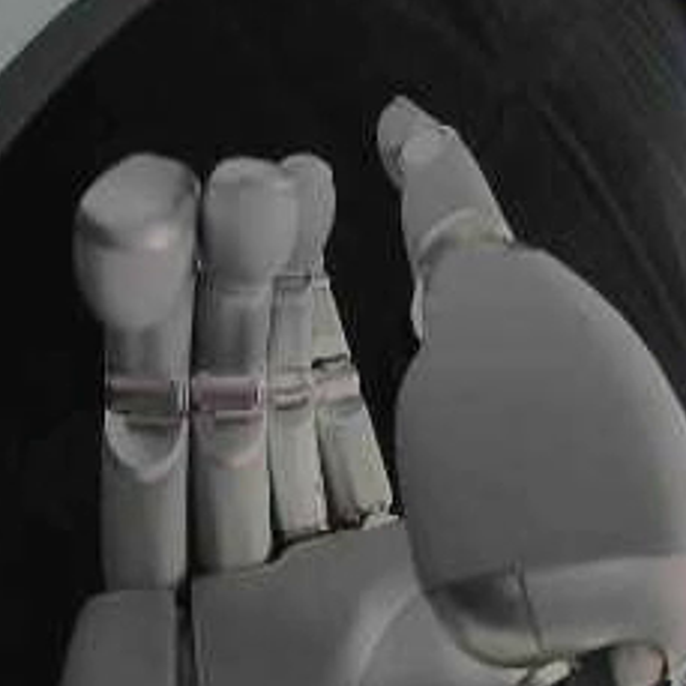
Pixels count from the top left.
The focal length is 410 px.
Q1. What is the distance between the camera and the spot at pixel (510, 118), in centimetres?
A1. 76.7 centimetres

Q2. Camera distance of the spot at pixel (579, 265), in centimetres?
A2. 80.2 centimetres

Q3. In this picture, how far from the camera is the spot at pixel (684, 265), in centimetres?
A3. 105.2 centimetres

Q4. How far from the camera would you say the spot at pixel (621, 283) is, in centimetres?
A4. 87.1 centimetres

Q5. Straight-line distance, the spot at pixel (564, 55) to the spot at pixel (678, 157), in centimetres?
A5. 73.7 centimetres

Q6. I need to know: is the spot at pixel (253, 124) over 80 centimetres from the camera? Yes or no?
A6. no

